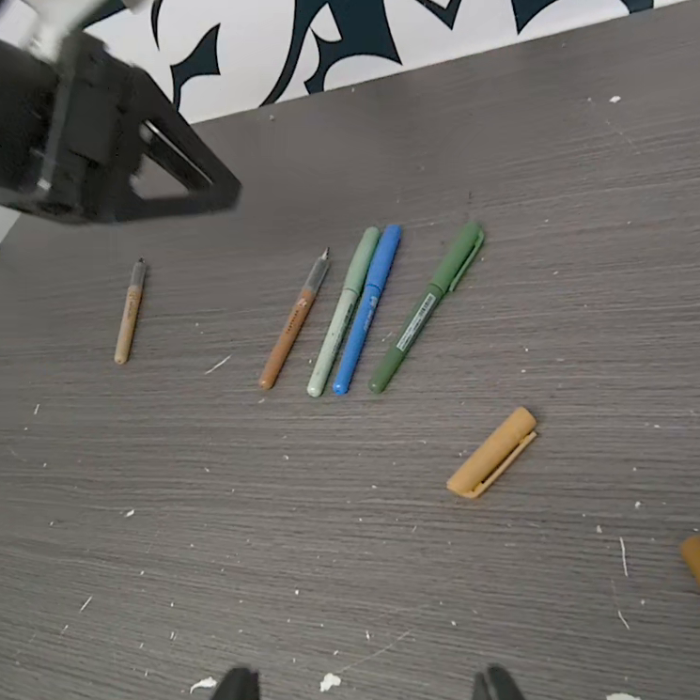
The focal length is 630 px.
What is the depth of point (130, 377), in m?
0.524
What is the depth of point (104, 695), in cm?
36.2
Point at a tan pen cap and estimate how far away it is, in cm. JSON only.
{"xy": [512, 437], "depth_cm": 34.1}
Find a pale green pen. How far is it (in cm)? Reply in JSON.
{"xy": [367, 241], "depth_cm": 48.5}
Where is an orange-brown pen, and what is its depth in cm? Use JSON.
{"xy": [318, 272], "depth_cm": 49.2}
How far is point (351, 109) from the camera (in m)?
0.633
